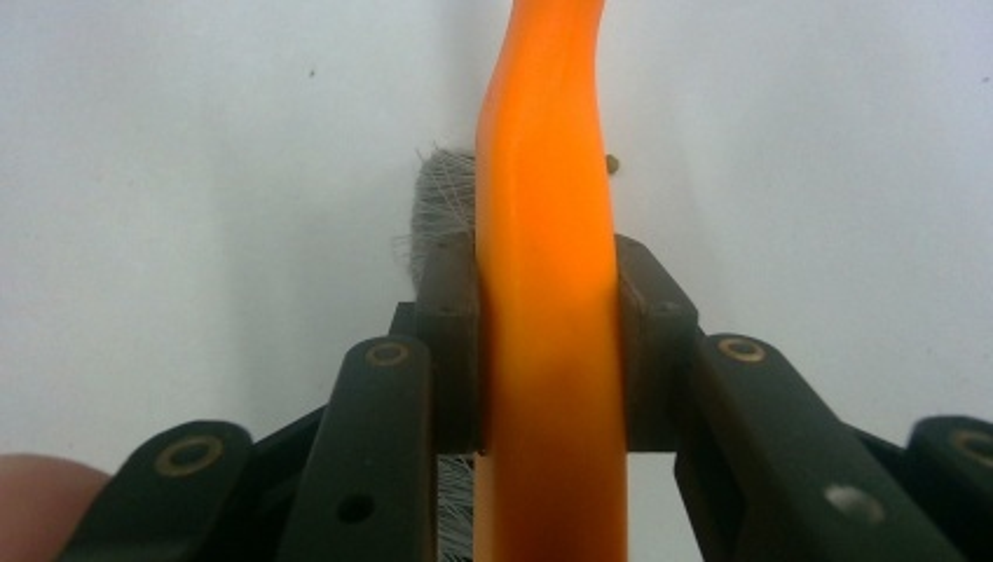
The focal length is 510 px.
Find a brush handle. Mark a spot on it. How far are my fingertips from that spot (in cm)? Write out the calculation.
Where the fingertips would meet: at (535, 310), depth: about 11.2 cm
Brush handle: at (544, 235), depth: about 8.6 cm
Ahead = object depth - fingertip depth = 8.6 - 11.2 = -2.6 cm
Right of the fingertips: about -0.1 cm
Down from the fingertips: about -1.4 cm
Total distance = sqrt(ahead^2 + right^2 + down^2) = sqrt((-2.6)^2 + (-0.1)^2 + (-1.4)^2) = 3.0 cm
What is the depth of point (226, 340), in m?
0.143
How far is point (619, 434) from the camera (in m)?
0.081
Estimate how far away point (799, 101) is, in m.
0.155
